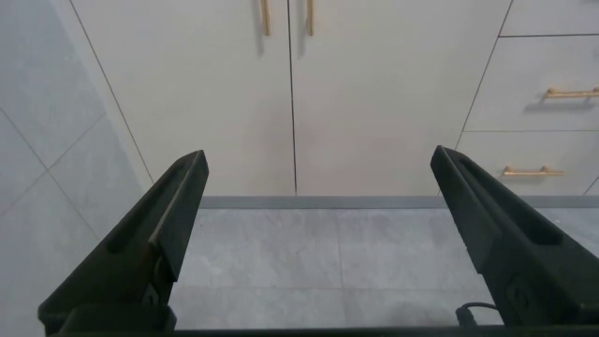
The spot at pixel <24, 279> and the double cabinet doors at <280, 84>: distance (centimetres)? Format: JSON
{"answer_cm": 57.4}
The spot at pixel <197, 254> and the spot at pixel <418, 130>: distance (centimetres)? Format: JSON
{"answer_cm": 70.1}
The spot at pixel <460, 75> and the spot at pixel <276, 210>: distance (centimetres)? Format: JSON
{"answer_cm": 64.3}
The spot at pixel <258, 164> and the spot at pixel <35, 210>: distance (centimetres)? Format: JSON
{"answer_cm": 46.8}
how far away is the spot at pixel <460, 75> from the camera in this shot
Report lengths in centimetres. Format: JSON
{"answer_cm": 64.7}
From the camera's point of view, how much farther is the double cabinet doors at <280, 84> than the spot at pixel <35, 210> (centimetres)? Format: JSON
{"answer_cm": 15.1}
